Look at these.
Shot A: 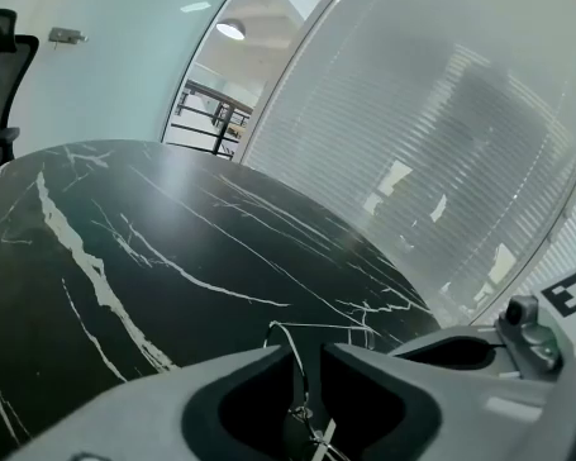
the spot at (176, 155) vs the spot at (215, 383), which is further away The spot at (176, 155).
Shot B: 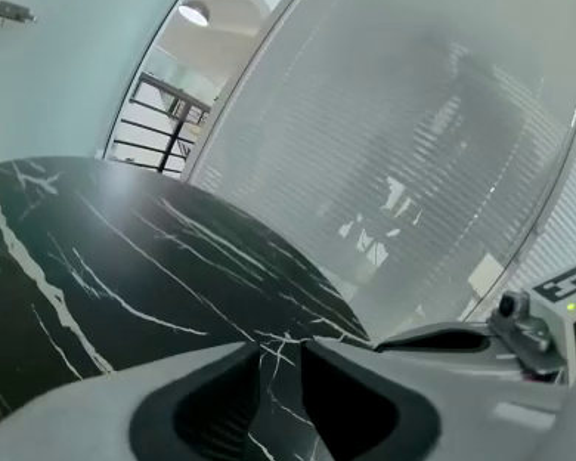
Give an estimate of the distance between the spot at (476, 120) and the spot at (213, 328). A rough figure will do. 33 inches.
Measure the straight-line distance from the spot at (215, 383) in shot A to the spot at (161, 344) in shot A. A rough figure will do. 3 inches.
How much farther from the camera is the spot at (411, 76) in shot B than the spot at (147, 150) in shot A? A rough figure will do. 9 inches.
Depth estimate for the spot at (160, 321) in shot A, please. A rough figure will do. 4 inches.
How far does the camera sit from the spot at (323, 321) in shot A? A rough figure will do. 7 inches.
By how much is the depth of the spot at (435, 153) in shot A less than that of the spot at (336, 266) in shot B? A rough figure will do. 9 inches.
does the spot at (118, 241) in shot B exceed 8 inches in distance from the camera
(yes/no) Yes.
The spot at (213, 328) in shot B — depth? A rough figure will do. 10 inches.
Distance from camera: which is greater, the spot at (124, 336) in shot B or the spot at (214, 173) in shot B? The spot at (214, 173) in shot B.
